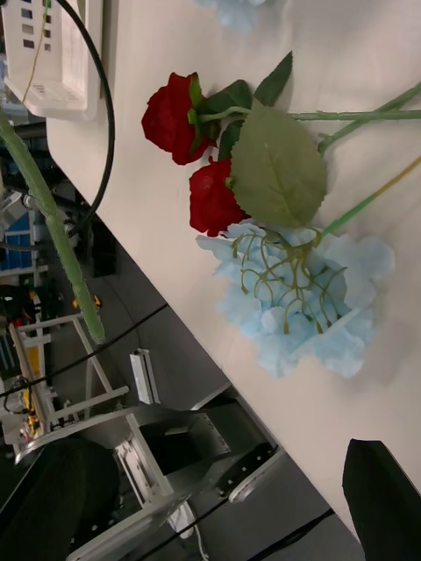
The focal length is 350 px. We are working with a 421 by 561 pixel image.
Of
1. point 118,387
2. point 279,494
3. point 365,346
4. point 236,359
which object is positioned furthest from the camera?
point 118,387

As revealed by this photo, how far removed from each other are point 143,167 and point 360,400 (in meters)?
0.449

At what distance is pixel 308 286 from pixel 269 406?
0.609ft

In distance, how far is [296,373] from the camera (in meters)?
0.363

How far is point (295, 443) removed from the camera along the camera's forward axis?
1.255 feet

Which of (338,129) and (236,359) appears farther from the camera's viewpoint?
(236,359)

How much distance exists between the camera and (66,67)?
724 mm

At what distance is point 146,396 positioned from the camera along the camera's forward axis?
2528 mm

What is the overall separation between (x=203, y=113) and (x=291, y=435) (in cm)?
36.1

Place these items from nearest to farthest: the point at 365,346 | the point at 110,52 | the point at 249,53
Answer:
the point at 365,346, the point at 249,53, the point at 110,52

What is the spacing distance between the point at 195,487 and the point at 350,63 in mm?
551

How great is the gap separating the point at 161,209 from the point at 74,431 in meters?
0.349

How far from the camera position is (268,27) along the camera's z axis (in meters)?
0.311

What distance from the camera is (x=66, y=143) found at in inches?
33.77

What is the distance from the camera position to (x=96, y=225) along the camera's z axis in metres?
2.559

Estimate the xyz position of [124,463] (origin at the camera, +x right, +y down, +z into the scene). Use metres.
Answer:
(-0.134, 0.299, 0.562)

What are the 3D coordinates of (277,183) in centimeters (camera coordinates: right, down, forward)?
(6.3, -8.6, 30.3)

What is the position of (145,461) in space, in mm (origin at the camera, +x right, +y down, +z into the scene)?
(-91, 268, 510)

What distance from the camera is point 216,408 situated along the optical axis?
2.212 ft

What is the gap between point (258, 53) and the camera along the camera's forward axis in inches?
12.86

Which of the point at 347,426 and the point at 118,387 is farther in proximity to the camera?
the point at 118,387

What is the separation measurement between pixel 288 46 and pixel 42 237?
482.6 centimetres

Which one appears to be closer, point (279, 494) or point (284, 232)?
point (284, 232)
